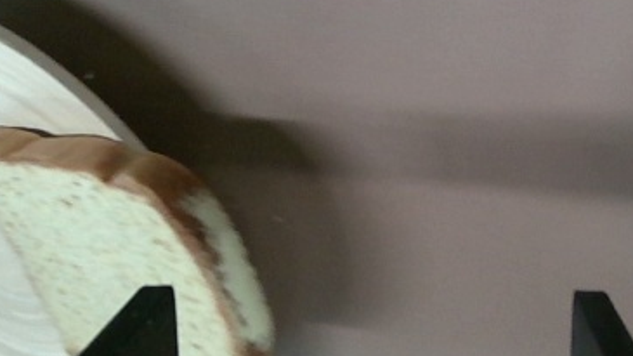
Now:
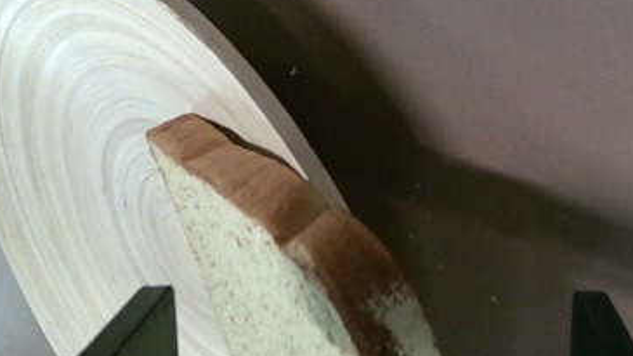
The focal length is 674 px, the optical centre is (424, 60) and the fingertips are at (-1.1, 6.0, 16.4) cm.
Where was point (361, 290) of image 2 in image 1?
[174, 196]
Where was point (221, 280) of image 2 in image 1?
[48, 256]
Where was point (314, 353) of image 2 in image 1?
[143, 263]
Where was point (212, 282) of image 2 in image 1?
[38, 266]
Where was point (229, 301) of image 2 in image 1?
[58, 273]
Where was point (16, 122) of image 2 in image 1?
out of view
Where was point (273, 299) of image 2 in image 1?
[103, 238]
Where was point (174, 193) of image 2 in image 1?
out of view
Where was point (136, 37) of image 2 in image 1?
out of view
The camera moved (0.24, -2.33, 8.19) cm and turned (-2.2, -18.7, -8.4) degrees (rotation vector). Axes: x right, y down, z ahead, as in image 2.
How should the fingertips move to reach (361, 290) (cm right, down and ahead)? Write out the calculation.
Same point in image 1: (174, 196)
Lens distortion: small
With the camera's turn undone = (174, 196) rotated by (2.2, 18.7, 8.4) degrees = (391, 141)
Parallax in y = 141 - 290 = -149 px
Pixels from centre = 141 - 60 = 81 px
Depth = (focal length * move down - pixels from centre * move ahead) / parallax = (674 * (-2.33) - 81 * 8.19) / (-149) = (-1570.42 - 663.39) / (-149) = -2233.81 / (-149) = 15.0 cm
Right of the camera = (x - centre x) * depth / focal length = (361 - 424) * 15.0 / 674 = -1.4 cm
Down from the camera = (y - centre y) * depth / focal length = (290 - 60) * 15.0 / 674 = 5.1 cm
Offset = (right, down, depth) - fingertips = (-1.4, 5.1, 15.0) - (-1.1, 6.0, 16.4) = (-0.3, -0.9, -1.4) cm
Between the fingers? yes
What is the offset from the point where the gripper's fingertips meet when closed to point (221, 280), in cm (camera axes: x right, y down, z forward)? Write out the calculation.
Same point in image 1: (48, 256)
Lens distortion: small
With the camera's turn undone = (48, 256) rotated by (2.2, 18.7, 8.4) degrees = (282, 172)
Parallax in y = 172 - 280 = -108 px
Pixels from centre = 172 - 60 = 112 px
Depth = (focal length * move down - pixels from centre * move ahead) / parallax = (674 * (-2.33) - 112 * 8.19) / (-108) = (-1570.42 - 917.28) / (-108) = -2487.7 / (-108) = 23.0 cm
Right of the camera = (x - centre x) * depth / focal length = (221 - 424) * 23.0 / 674 = -6.9 cm
Down from the camera = (y - centre y) * depth / focal length = (280 - 60) * 23.0 / 674 = 7.5 cm
Offset = (right, down, depth) - fingertips = (-6.9, 7.5, 23.0) - (-1.1, 6.0, 16.4) = (-5.8, 1.5, 6.6) cm
Between the fingers? no
